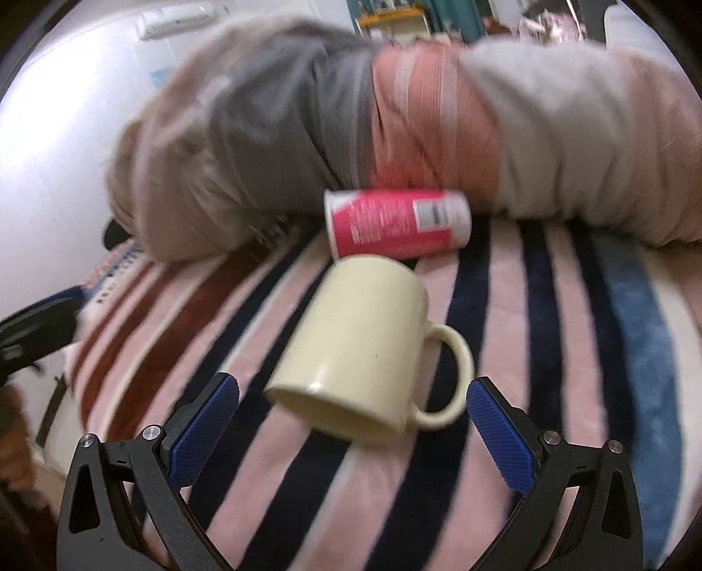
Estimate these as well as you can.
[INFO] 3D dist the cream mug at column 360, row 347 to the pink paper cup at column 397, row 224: 13.0 centimetres
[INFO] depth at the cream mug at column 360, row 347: 13.2 centimetres
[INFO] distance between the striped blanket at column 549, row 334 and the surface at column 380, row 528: 18.0 centimetres
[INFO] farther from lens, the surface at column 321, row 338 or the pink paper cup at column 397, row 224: The pink paper cup at column 397, row 224
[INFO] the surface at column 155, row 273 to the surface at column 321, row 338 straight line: 45.9 centimetres
